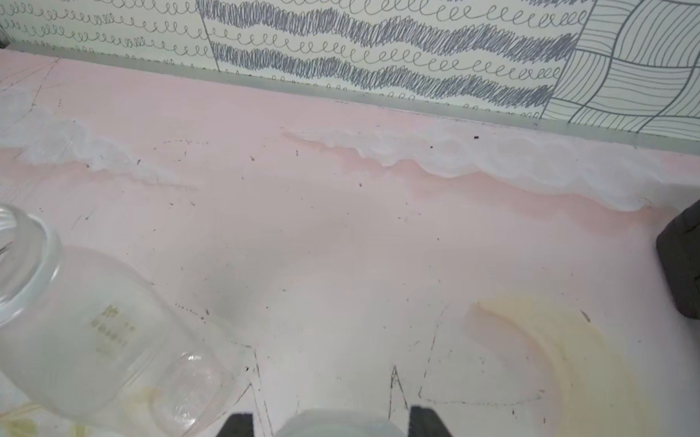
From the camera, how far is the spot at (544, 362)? 0.294 meters
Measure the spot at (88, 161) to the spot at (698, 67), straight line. 0.622 meters
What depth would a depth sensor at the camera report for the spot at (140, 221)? 0.367 meters
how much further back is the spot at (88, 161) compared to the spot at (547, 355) 0.114 meters
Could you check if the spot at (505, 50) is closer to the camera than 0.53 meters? Yes
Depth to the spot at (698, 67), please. 0.374 meters
